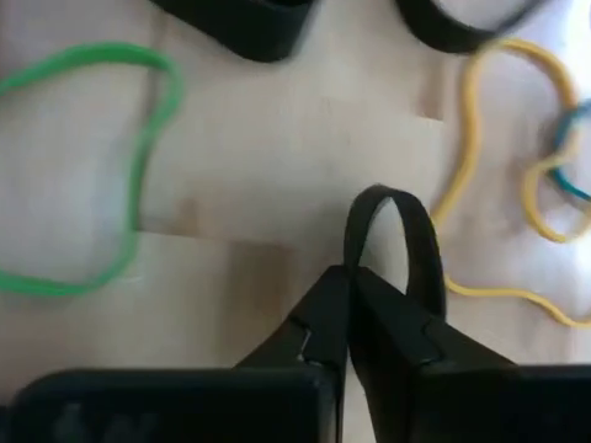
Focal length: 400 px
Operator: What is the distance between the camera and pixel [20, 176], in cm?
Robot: Depth: 9.9 cm.
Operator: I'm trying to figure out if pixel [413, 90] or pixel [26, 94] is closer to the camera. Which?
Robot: Should be pixel [26, 94].
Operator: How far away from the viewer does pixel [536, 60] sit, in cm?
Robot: It's roughly 13.5 cm from the lens.
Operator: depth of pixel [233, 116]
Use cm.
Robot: Estimated at 11.1 cm.
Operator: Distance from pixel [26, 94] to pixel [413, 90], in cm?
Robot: Just about 10.5 cm.
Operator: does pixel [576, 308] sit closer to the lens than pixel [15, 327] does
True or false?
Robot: False.
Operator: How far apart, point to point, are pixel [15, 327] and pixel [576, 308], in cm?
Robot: Approximately 17.1 cm.
